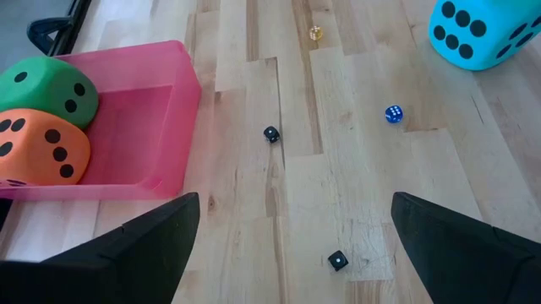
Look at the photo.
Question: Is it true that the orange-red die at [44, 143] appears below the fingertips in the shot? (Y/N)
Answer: N

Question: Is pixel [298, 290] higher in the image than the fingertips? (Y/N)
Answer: N

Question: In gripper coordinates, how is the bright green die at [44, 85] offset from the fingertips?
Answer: left 28.2 cm, up 2.3 cm, forward 23.3 cm

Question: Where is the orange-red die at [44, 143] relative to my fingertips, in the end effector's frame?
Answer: left 26.1 cm, down 3.5 cm, forward 18.6 cm

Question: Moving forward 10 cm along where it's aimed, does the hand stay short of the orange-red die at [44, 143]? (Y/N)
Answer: Y

